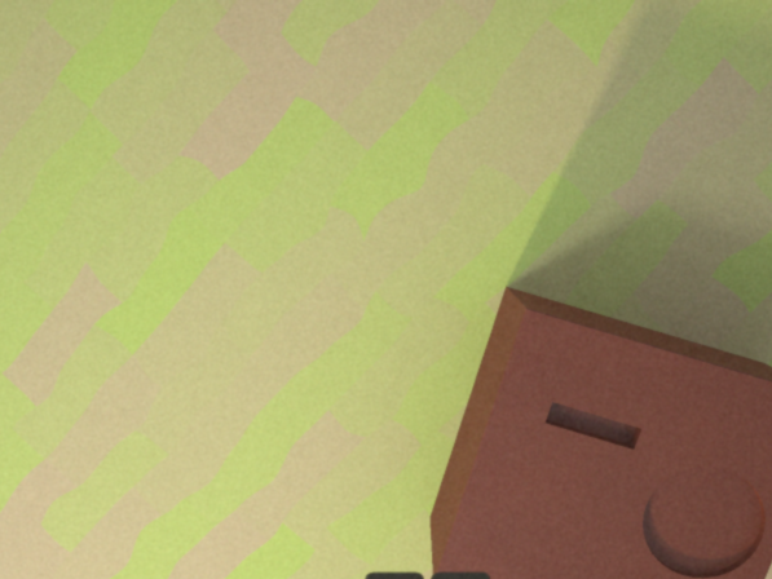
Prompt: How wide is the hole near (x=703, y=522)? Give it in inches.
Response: approx. 1.8 inches

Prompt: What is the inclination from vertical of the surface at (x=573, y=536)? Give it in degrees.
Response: approx. 90°

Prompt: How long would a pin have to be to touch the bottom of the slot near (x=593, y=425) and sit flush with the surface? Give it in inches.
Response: approx. 0.2 inches

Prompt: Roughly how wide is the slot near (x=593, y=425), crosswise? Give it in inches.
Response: approx. 0.3 inches

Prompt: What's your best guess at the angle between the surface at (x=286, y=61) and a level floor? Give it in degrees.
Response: approx. 0°

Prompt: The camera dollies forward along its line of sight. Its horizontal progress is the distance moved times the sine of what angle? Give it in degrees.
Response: approx. 8°

